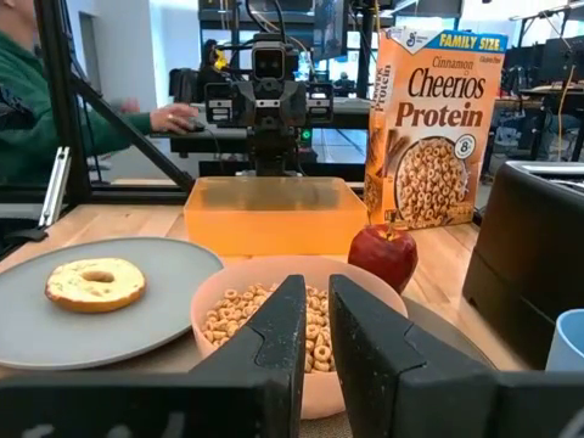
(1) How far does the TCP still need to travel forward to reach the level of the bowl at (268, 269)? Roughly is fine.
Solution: About 26 centimeters.
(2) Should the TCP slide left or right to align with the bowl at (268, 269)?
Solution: Pretty sure it's left.
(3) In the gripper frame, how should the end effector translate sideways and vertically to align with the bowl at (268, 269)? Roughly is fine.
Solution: The sideways and vertical offset from the gripper's axis to the bowl at (268, 269) is 3 centimeters to the left and 13 centimeters down.
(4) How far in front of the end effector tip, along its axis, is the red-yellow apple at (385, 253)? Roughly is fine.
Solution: Around 27 centimeters to go.
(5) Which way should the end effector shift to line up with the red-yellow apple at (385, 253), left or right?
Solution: Pretty sure it's right.
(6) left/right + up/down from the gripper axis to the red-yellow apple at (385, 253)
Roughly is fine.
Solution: Move the gripper 9 centimeters to the right and 12 centimeters down.
